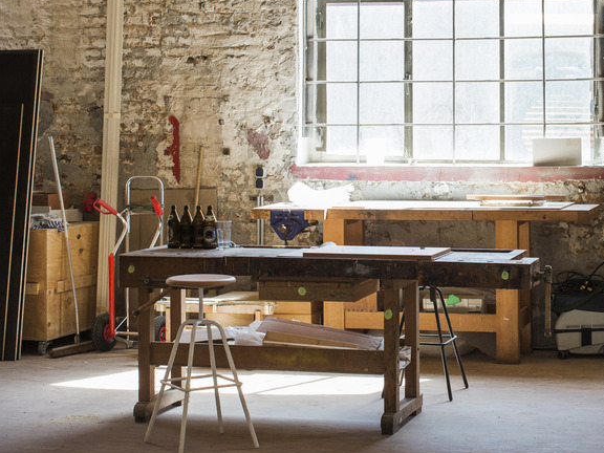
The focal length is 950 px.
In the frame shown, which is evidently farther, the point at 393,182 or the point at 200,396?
the point at 393,182

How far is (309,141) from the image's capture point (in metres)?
7.23

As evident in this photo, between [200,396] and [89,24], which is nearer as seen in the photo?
[200,396]

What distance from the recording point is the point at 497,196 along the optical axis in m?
6.38

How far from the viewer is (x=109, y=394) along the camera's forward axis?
537cm

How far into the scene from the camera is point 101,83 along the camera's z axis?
7374mm

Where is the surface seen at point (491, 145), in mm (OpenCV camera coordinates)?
(1395, -599, 6925)

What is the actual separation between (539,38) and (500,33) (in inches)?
11.2

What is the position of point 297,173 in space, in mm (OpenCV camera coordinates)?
(-35, -394, 7046)

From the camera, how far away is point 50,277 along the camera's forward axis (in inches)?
263

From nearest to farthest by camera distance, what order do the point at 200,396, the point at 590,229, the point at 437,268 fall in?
the point at 437,268 < the point at 200,396 < the point at 590,229

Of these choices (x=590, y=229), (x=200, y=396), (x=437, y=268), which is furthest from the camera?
(x=590, y=229)

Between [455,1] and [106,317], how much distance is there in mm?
3398

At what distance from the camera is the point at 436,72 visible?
7.00 m

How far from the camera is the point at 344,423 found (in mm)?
4648

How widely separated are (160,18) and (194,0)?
29 centimetres

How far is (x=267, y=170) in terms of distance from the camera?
7.13 m

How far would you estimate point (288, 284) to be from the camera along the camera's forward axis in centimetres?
442

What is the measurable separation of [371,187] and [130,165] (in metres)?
1.89

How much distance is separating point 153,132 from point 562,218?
319 cm

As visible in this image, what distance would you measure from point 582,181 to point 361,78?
1.82 m

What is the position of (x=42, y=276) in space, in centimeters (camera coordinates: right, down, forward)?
(-179, 34, 663)
